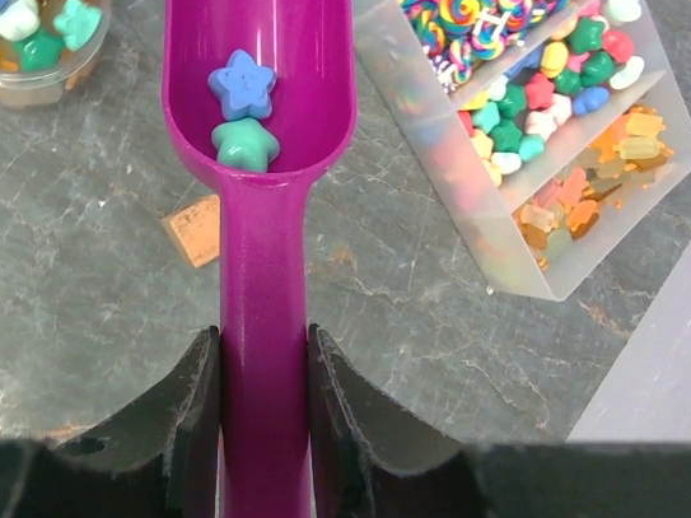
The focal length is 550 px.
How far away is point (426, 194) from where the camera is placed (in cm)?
38.9

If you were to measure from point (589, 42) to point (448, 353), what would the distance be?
0.760 feet

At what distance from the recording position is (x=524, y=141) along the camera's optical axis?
0.400 m

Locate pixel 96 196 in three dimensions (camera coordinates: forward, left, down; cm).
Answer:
(28.6, 13.6, -3.4)

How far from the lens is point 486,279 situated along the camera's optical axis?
0.416m

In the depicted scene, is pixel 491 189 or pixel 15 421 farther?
pixel 491 189

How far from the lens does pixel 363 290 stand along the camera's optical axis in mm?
369

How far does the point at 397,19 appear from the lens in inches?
12.21

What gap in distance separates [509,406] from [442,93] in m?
0.247

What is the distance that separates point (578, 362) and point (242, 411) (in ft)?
1.329

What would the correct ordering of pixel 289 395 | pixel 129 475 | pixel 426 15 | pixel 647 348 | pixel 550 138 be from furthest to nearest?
pixel 647 348, pixel 550 138, pixel 426 15, pixel 289 395, pixel 129 475

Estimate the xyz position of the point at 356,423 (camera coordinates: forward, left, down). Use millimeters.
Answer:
(85, -2, 25)

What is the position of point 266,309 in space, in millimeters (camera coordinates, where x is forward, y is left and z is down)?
(137, 20, 13)

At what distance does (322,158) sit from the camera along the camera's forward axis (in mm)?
162

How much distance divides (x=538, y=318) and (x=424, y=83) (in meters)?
0.215

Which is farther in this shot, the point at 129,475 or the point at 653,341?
the point at 653,341

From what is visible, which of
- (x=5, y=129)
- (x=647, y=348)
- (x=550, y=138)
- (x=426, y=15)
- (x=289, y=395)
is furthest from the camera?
(x=647, y=348)

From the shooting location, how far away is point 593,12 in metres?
0.400

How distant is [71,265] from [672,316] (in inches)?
19.75

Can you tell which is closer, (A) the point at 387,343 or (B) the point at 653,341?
(A) the point at 387,343

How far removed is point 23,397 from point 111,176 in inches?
5.08

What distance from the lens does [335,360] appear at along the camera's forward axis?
0.385ft

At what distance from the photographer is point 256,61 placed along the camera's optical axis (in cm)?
19.2
